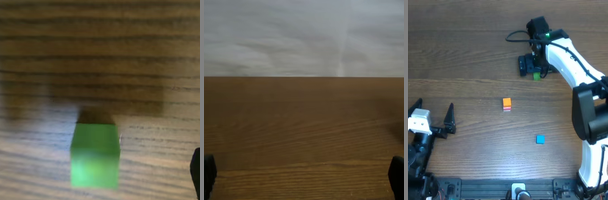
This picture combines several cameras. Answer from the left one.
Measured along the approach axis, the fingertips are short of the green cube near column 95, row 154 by 0.5 inches.
